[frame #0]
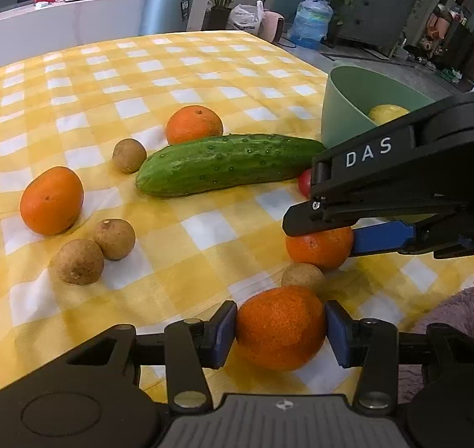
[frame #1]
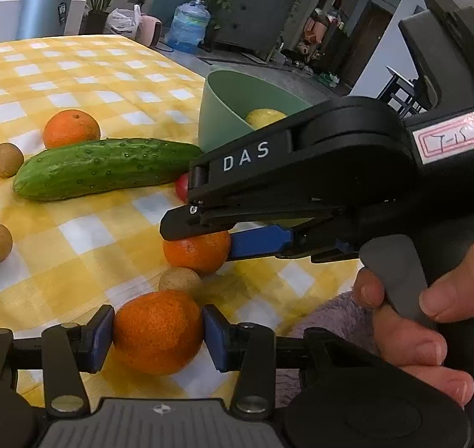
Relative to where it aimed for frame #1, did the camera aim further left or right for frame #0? Left.
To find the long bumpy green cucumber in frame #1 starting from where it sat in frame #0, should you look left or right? Left.
